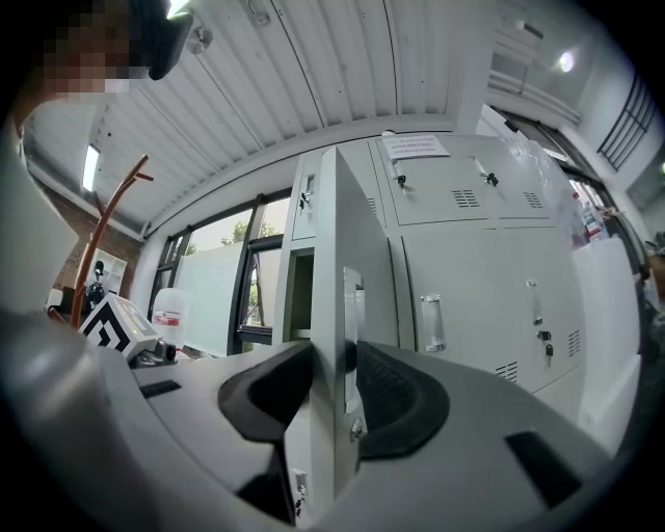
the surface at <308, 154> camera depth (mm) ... 587
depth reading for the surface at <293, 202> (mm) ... 493
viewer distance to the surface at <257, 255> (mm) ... 1472
